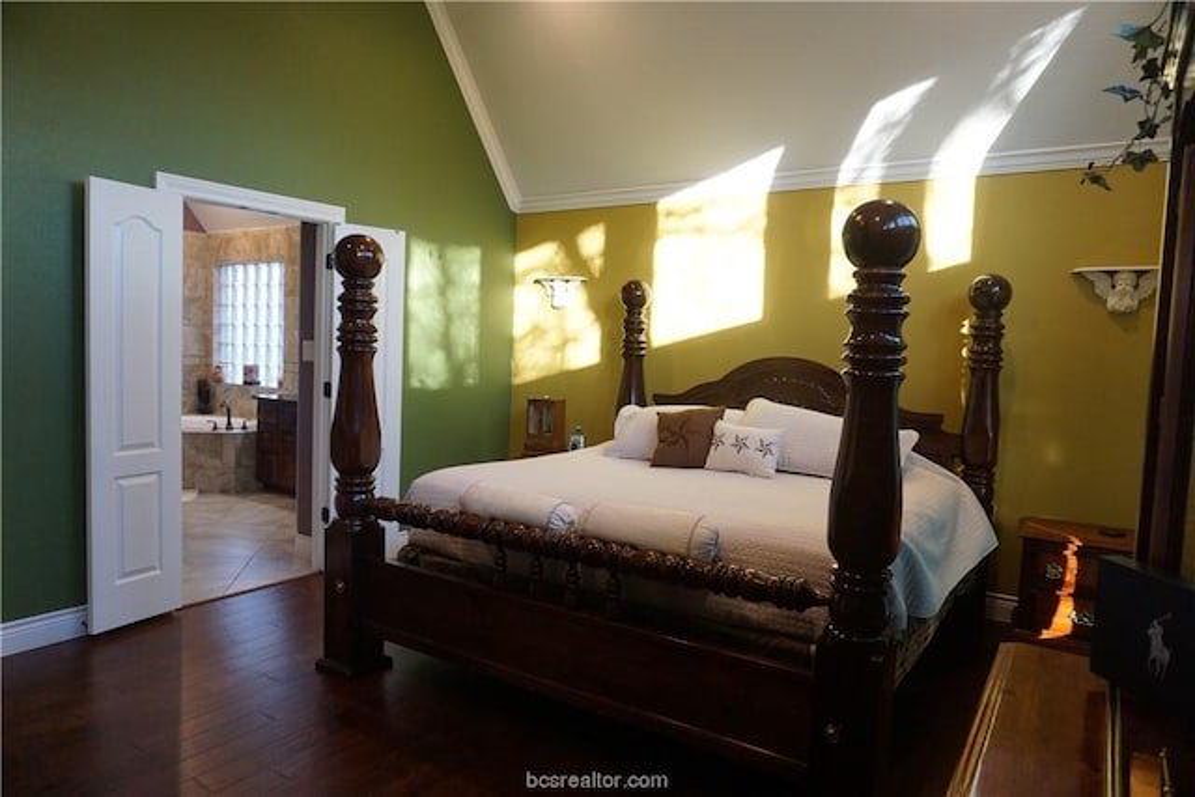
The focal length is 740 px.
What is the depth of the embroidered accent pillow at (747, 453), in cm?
348.2
